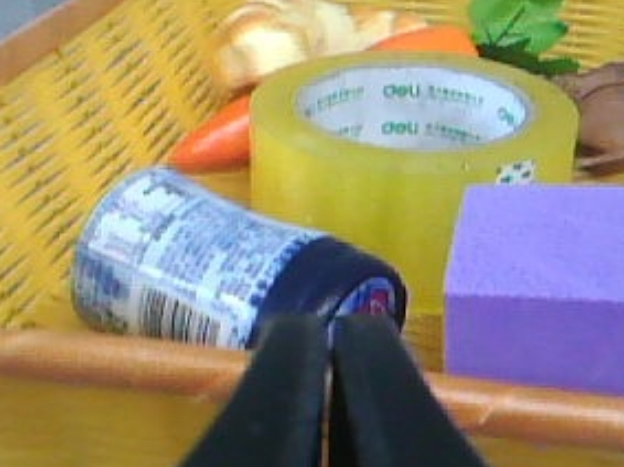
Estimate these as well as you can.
From the viewpoint of this photo, the surface at (x=252, y=366) is ten centimetres away.
In camera coordinates, the surface at (x=431, y=254) has a depth of thirty-three centimetres.
The 3D distance between the surface at (x=431, y=254) and the surface at (x=252, y=366) comes to twenty-three centimetres.
